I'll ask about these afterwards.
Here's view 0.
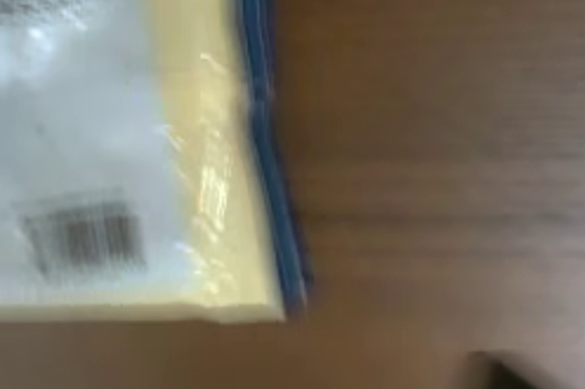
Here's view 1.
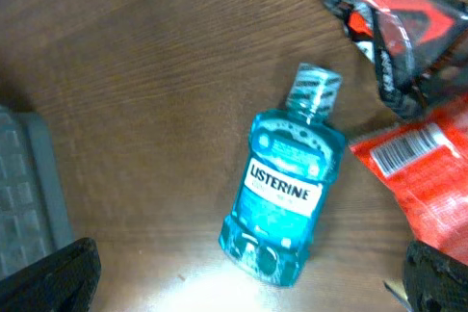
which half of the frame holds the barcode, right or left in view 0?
left
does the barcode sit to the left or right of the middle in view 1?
right
